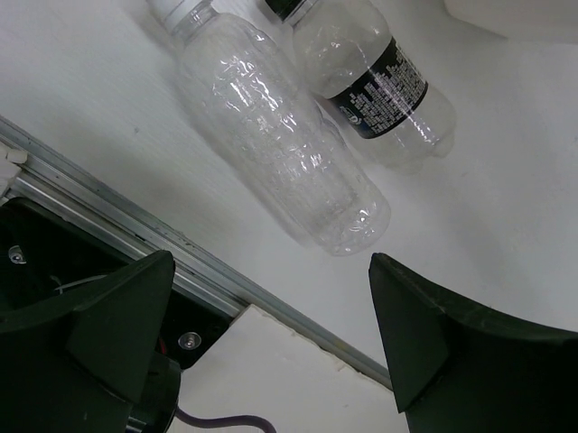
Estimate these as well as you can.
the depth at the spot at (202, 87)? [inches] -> Approximately 8.1 in
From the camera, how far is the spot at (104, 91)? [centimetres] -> Approximately 23.3 cm
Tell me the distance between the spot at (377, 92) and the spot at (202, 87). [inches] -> Approximately 4.2 in
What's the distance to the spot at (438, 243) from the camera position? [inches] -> Approximately 13.8 in
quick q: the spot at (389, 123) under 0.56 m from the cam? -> Yes
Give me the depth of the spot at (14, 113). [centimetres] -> Approximately 22.6 cm
